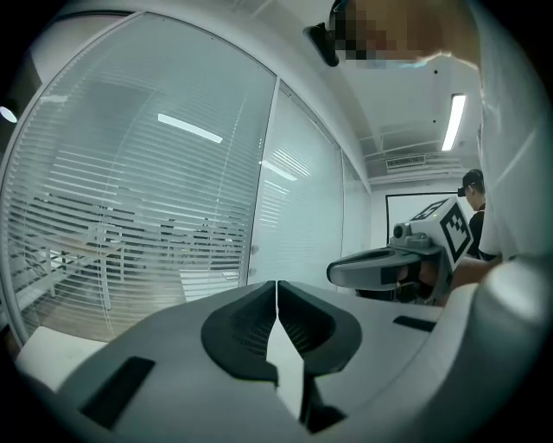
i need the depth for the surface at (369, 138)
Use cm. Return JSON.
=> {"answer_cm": 210.8}
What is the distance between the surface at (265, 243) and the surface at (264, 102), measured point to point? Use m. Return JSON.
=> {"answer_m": 0.799}
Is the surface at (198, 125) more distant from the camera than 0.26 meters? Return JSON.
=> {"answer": true}
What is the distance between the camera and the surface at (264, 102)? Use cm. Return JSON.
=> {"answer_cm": 61.2}
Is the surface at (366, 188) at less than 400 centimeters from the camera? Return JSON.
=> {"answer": true}
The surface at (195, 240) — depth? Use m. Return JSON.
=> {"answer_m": 0.391}
